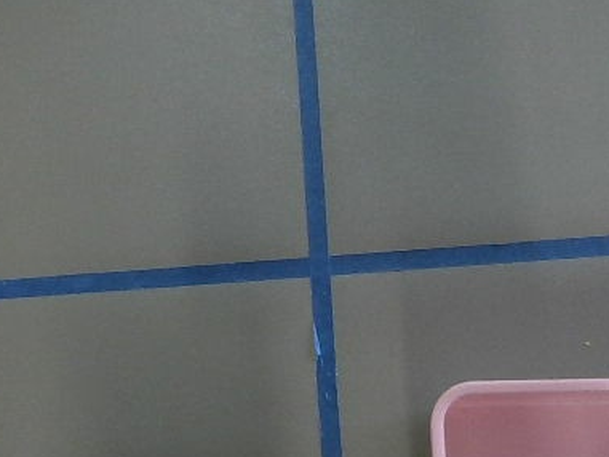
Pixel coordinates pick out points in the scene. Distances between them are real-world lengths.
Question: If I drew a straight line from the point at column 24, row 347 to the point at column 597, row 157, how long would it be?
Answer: ~0.304 m

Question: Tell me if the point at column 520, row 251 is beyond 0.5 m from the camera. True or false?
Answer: false

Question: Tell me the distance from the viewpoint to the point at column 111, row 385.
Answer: ~0.366 m

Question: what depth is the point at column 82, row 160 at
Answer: ~0.389 m

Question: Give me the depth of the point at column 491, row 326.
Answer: ~0.360 m

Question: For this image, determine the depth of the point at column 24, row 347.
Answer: ~0.372 m

